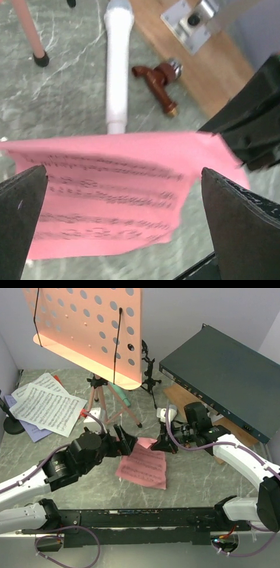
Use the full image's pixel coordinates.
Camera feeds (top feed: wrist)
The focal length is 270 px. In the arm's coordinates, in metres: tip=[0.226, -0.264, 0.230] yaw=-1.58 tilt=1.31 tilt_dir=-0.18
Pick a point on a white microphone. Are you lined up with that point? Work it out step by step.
White microphone: at (118, 65)
Spot straight below the gripper: (33, 210)
Offset right in the picture ≈ 0.086 m
Offset up in the picture ≈ 0.218 m
Picture right, in the arm's axes = (cos(yaw), sin(yaw)) = (cos(-1.58), sin(-1.58)) = (-0.009, -1.000)
Picture up, in the arm's axes = (-sin(yaw), cos(yaw)) = (1.000, -0.009)
Move = offset right * picture right + offset up * picture up = 0.086 * (-0.009, -1.000) + 0.218 * (1.000, -0.009) = (0.217, -0.088) m
Target = tip + move = (0.226, -0.264) + (0.217, -0.088) = (0.443, -0.352) m
Distance to move = sqrt(0.217^2 + (-0.088)^2) = 0.234 m
Lined up (within 0.02 m)? 0.234 >= 0.02, so no
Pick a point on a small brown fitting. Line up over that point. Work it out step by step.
Small brown fitting: at (157, 83)
Spot straight below the gripper: (33, 210)
Offset right in the picture ≈ 0.165 m
Offset up in the picture ≈ 0.217 m
Picture right, in the arm's axes = (cos(yaw), sin(yaw)) = (cos(-1.58), sin(-1.58)) = (-0.009, -1.000)
Picture up, in the arm's axes = (-sin(yaw), cos(yaw)) = (1.000, -0.009)
Move = offset right * picture right + offset up * picture up = 0.165 * (-0.009, -1.000) + 0.217 * (1.000, -0.009) = (0.216, -0.167) m
Target = tip + move = (0.226, -0.264) + (0.216, -0.167) = (0.442, -0.431) m
Distance to move = sqrt(0.216^2 + (-0.167)^2) = 0.273 m
Lined up already (within 0.02 m)? 0.273 >= 0.02, so no
